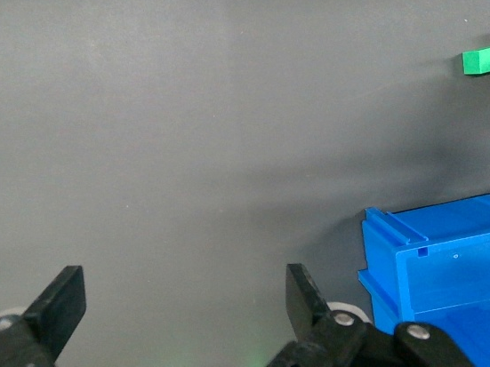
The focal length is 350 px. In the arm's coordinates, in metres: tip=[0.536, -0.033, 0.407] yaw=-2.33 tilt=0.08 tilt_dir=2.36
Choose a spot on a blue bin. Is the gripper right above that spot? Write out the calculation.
Blue bin: pixel (428, 253)
Going straight down, the gripper lands at: (202, 154)
Gap right in the picture ≈ 0.298 m
Gap up in the picture ≈ -0.115 m
Picture right, in the arm's axes = (cos(yaw), sin(yaw)) = (cos(-2.33), sin(-2.33)) = (-0.688, -0.725)
Picture up, in the arm's axes = (-sin(yaw), cos(yaw)) = (0.725, -0.688)
Move = gap right · picture right + gap up · picture up = 0.298 · (-0.688, -0.725) + (-0.115) · (0.725, -0.688) = (-0.288, -0.137) m
Goal = tip + move = (0.536, -0.033) + (-0.288, -0.137) = (0.248, -0.170) m
Length of the move = √((-0.288)² + (-0.137)²) = 0.319 m
Lined up (within 0.02 m)? 0.319 ≥ 0.02, so no
